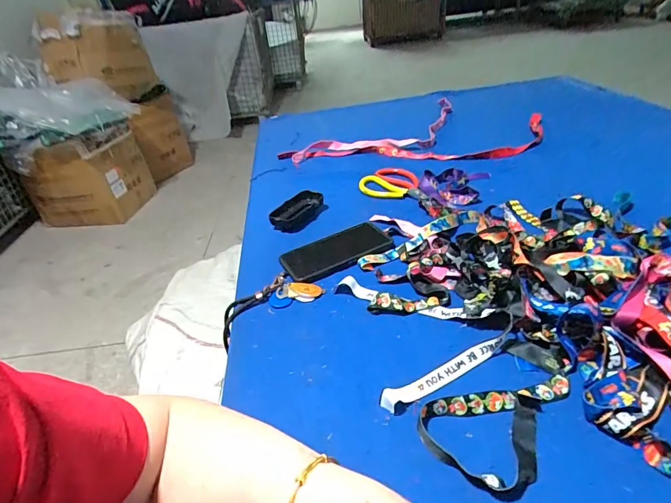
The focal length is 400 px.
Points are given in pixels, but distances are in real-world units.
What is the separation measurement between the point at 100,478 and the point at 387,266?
1.336 feet

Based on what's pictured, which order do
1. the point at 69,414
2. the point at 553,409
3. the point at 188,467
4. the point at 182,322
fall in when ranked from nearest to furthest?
the point at 69,414
the point at 188,467
the point at 553,409
the point at 182,322

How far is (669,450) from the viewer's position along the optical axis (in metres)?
0.318

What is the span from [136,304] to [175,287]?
1.827ft

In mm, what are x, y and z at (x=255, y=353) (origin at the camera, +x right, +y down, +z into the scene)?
(-92, 118, 466)

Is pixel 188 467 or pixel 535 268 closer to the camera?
pixel 188 467

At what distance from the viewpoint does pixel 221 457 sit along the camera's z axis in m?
0.305

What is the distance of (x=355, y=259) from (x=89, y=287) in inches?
68.27

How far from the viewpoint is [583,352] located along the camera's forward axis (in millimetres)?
407

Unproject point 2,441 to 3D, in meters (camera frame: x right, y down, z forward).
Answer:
(-0.174, 0.100, 0.211)

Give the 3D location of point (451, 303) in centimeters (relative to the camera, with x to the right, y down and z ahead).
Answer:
(14.5, 6.5, 50.3)

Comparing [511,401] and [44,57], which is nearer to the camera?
[511,401]

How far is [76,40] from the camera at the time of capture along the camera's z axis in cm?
221.2

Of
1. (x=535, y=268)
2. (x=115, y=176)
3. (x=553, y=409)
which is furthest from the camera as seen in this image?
(x=115, y=176)

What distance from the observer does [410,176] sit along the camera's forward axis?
796 millimetres

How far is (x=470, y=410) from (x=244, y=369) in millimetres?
240

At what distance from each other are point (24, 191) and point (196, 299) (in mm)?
1651

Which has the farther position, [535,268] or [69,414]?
[535,268]

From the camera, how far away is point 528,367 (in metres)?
0.414

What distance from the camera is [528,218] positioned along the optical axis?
65.4 cm

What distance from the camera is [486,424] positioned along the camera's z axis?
1.212ft

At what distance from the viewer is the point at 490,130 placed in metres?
1.221

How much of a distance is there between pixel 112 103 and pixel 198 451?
222.9 centimetres
